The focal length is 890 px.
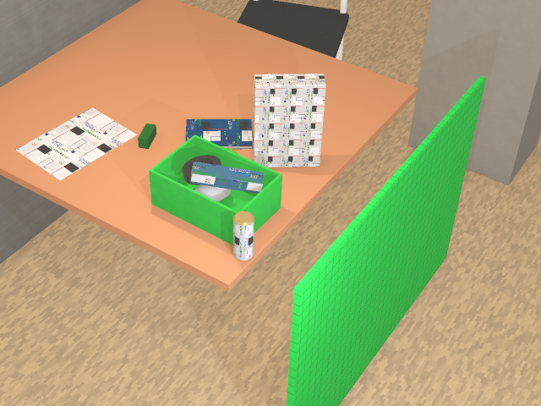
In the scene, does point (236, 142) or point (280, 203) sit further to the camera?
point (236, 142)

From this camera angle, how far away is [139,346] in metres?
2.954

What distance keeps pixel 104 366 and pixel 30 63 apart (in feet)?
3.393

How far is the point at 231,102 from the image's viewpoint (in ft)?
9.332

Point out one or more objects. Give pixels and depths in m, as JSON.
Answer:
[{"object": "book", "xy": [222, 132], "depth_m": 2.706}, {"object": "can", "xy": [243, 235], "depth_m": 2.246}]

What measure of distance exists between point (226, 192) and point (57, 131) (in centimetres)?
62.1

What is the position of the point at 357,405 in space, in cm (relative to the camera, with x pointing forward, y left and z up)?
(279.9, -27.4, -64.0)

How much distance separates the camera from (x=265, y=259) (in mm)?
3277

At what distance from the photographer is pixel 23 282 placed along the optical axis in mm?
3155

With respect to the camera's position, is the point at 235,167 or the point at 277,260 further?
the point at 277,260

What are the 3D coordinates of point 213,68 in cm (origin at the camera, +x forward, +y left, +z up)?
(298.9, 19.3, 45.2)

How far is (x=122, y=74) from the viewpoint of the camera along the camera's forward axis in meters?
2.948

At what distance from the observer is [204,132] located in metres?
2.704

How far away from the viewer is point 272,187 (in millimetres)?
2372

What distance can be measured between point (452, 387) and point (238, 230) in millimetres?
1055

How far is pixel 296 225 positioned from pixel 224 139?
0.826m

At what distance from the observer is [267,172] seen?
94.87 inches

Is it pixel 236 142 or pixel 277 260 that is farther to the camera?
pixel 277 260
